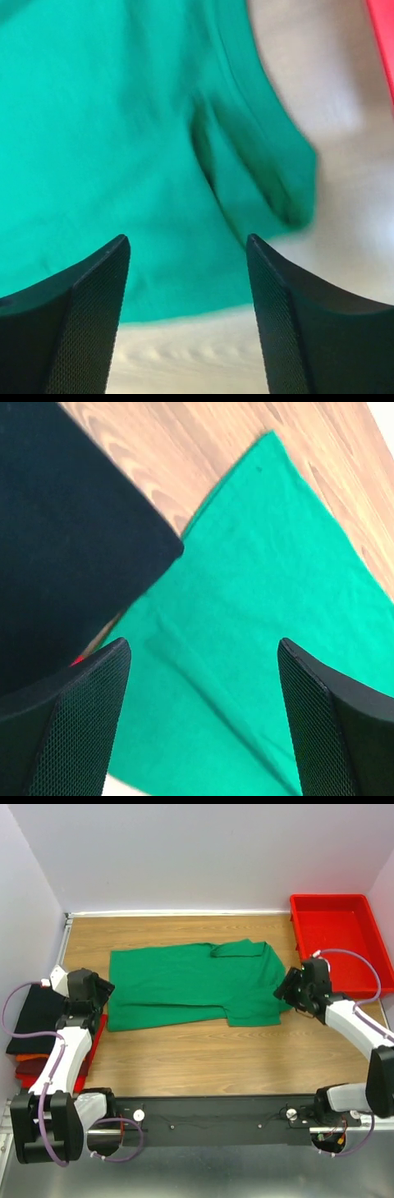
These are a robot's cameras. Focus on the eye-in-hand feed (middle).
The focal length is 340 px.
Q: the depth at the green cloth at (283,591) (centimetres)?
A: It's about 33.9 cm away.
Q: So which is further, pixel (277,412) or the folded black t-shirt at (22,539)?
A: Pixel (277,412) sits farther back.
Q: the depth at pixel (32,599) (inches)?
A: Around 6.1 in.
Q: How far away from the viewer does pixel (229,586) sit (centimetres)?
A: 30.7 cm or so.
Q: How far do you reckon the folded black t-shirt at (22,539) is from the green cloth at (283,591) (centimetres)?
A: I'd say 24.7 cm.
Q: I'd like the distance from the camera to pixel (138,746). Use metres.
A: Looks like 0.260 m.
